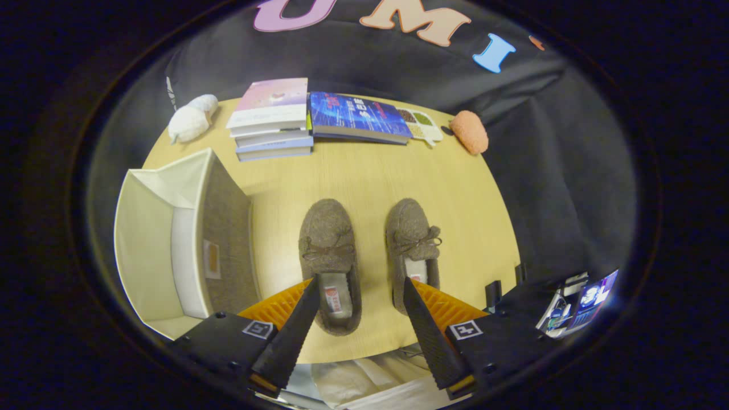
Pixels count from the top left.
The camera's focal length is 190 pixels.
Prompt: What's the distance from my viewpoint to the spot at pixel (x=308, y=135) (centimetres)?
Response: ~34.1 centimetres

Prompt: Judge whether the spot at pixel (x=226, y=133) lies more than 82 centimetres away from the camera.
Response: no

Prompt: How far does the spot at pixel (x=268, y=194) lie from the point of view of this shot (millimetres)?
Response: ~303 millimetres

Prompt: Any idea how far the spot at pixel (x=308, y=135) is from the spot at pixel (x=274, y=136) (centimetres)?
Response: ~7.1 centimetres

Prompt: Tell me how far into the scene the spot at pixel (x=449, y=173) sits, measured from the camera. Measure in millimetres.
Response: ~487 millimetres

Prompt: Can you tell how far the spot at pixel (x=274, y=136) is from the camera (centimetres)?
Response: ~30.3 centimetres

